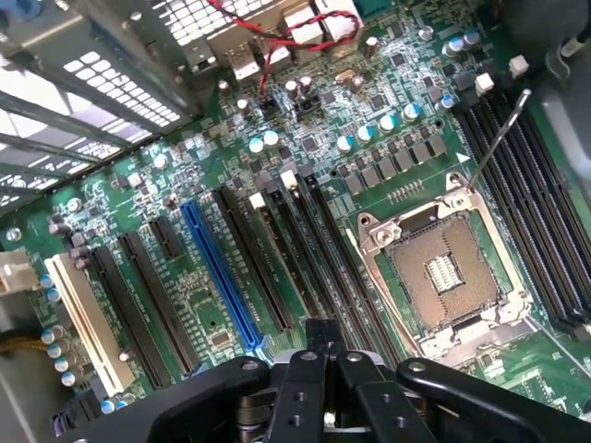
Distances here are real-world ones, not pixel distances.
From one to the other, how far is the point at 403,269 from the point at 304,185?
0.075m

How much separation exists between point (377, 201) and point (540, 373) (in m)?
0.138

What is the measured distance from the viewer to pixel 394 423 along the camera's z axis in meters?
0.076

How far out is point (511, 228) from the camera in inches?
8.13

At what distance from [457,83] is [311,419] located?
195 mm

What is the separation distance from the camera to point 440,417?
0.316 ft

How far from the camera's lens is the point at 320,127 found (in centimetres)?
21.1

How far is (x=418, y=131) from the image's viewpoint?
0.209 m

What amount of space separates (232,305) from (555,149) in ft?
0.674

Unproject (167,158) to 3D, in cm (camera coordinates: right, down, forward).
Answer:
(-7.5, -4.0, 21.5)

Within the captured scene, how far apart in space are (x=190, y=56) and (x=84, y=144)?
7.0 centimetres

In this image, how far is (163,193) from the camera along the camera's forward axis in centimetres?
21.5

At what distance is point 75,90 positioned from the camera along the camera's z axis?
0.133 metres

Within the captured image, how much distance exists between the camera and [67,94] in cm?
13.6

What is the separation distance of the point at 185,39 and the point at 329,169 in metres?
0.099

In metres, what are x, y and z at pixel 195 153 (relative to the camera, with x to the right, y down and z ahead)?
(-0.059, -0.043, 0.214)

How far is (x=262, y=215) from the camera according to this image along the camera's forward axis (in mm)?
208

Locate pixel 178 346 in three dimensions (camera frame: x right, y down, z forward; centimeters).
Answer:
(-6.7, 6.9, 20.8)
